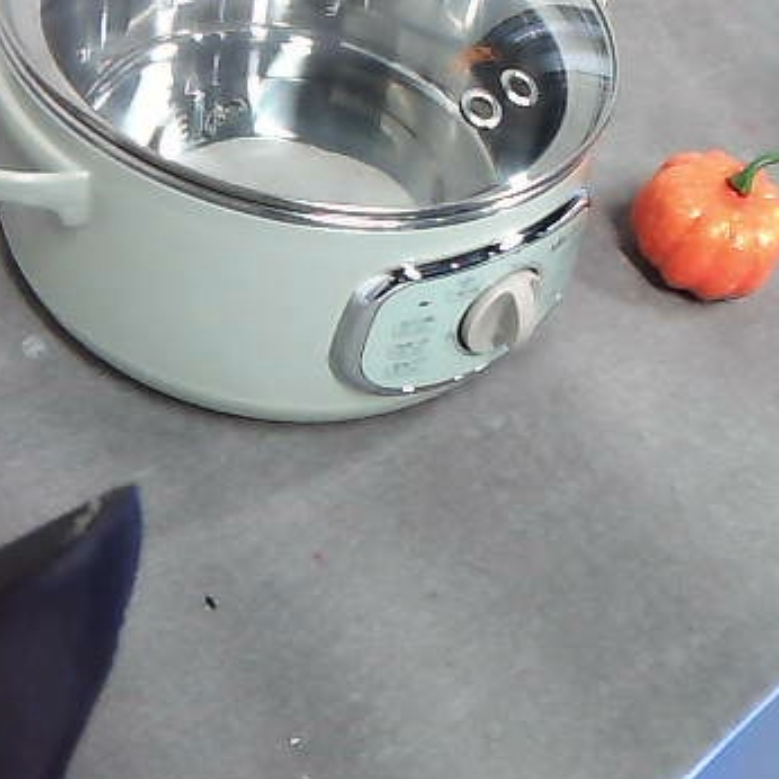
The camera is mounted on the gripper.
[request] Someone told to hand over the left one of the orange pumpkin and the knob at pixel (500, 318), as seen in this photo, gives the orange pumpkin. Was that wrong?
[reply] yes
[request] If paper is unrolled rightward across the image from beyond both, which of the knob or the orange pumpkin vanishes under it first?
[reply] the knob
